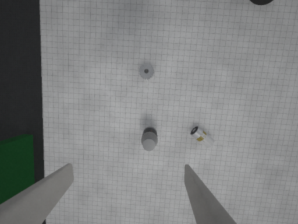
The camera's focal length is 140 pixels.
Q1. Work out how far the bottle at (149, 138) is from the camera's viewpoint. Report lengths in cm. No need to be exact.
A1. It's 33 centimeters away.

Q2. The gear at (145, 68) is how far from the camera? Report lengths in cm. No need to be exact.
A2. It's roughly 39 centimeters from the lens.

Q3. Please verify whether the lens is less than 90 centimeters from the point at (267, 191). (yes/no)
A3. yes

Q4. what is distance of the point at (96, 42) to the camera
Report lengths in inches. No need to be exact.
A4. Estimated at 16 inches.

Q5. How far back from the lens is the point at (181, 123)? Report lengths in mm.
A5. Roughly 421 millimeters from the viewpoint.

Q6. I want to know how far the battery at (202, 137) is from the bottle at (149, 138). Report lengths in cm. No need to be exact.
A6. About 16 centimeters apart.

